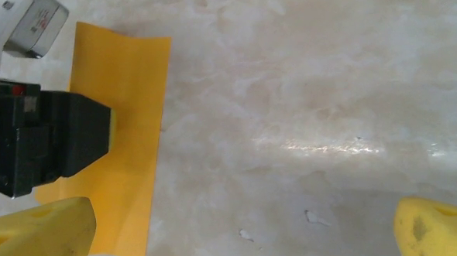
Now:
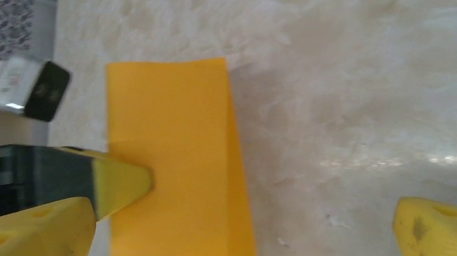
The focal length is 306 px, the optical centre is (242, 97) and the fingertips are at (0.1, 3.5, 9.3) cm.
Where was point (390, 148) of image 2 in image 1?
[388, 145]
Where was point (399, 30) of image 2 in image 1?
[416, 21]
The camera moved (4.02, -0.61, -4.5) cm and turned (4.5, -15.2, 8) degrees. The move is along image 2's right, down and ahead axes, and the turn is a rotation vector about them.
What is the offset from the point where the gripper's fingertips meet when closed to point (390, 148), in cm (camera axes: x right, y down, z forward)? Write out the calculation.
Same point in image 1: (388, 145)
Lens distortion: small
With the camera's turn undone = (388, 145) rotated by (-4.5, 15.2, -8) degrees = (517, 150)
Parallax in x = 517 − 390 = 127 px
Pixels from centre = 517 − 242 = 275 px
Depth = (focal length × move right − pixels from centre × move ahead) / parallax = (306 × 4.02 − 275 × (-4.5)) / 127 = (1230.12 − (-1237.5)) / 127 = 2467.62 / 127 = 19.4 cm
Right of the camera = (x − centre x) × depth / focal length = (390 − 242) × 19.4 / 306 = 9.4 cm
Down from the camera = (y − centre y) × depth / focal length = (148 − 97) × 19.4 / 306 = 3.2 cm
From the fingertips = (right, down, depth) − fingertips = (9.4, 3.2, 19.4) − (0.1, 3.5, 9.3) = (9.3, -0.3, 10.1) cm
Between the fingers? no
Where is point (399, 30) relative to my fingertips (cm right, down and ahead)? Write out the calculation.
Same point in image 1: (416, 21)
Lens distortion: small
With the camera's turn undone = (416, 21) rotated by (-4.5, 15.2, -8) degrees = (525, -1)
Parallax in x = 525 − 399 = 126 px
Pixels from centre = 525 − 242 = 283 px
Depth = (focal length × move right − pixels from centre × move ahead) / parallax = (306 × 4.02 − 283 × (-4.5)) / 126 = (1230.12 − (-1273.5)) / 126 = 2503.62 / 126 = 19.9 cm
Right of the camera ≈ 10.4 cm
Down from the camera ≈ -4.4 cm
From the fingertips = (right, down, depth) − fingertips = (10.4, -4.4, 19.9) − (0.1, 3.5, 9.3) = (10.3, -7.9, 10.6) cm
Between the fingers? no
